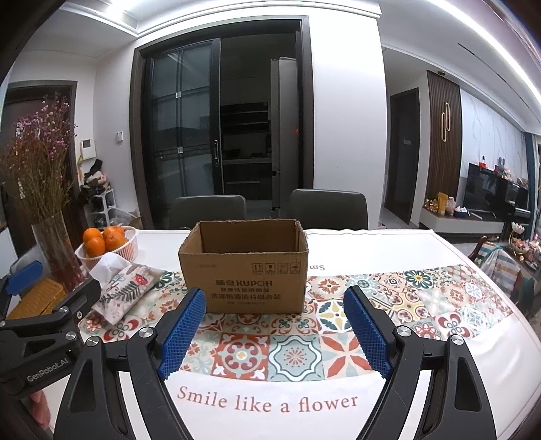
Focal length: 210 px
A string stretched from the point at column 268, row 127 to the point at column 379, row 156 would measure 2.35 m.
Comparing the point at column 353, row 253 and the point at column 413, row 82, the smaller distance from the camera belongs to the point at column 353, row 253.
The direct distance between the point at column 413, row 82 and the point at column 125, row 213 works out to 3.93 m.
Relative to the camera, the point at column 406, row 125 sits at a depth of 2.43 m.
Measured from the camera, the point at column 370, row 172 is 1.46 m away.
Of the point at column 268, row 127 and the point at column 379, row 156, the one farther from the camera is the point at column 268, row 127.
The distance between the lens and the point at column 125, row 213 is 1.55 m.
